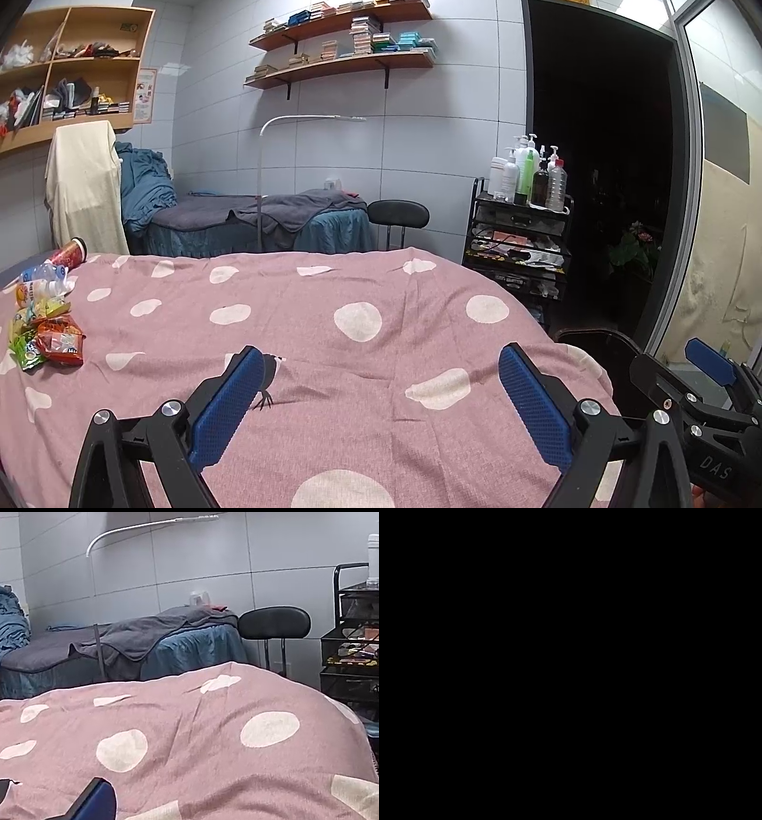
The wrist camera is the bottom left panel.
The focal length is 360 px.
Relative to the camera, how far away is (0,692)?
6.259ft

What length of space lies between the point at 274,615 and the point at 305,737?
1115mm

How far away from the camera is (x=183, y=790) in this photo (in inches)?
14.93

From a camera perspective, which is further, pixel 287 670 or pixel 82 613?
pixel 82 613

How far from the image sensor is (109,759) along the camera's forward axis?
1.440ft

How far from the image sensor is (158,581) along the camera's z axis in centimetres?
192.0

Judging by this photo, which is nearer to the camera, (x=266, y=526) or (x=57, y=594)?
(x=266, y=526)

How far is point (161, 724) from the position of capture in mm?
484

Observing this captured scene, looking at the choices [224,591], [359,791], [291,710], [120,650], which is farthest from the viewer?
[224,591]

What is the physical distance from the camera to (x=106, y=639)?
1215mm

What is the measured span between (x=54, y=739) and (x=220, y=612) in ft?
3.60

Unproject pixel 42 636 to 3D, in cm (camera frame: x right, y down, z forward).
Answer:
(-99.6, -20.1, 227.7)

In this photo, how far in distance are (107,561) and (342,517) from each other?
4.762ft

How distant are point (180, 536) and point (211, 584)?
0.31 metres

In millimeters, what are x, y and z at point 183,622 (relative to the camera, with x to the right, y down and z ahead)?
(-22, -160, 1325)

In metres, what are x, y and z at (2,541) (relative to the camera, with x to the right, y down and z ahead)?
(-1.754, -1.121, 2.818)

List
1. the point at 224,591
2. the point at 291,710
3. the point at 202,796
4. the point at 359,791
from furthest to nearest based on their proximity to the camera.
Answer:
the point at 224,591 > the point at 291,710 > the point at 202,796 > the point at 359,791

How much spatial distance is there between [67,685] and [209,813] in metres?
1.20

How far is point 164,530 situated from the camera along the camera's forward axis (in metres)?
1.81

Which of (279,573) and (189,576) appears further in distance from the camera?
(189,576)

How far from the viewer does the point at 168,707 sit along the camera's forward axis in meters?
0.52

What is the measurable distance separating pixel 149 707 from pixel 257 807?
30.3 centimetres

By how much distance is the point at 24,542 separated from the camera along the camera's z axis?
290.7 centimetres
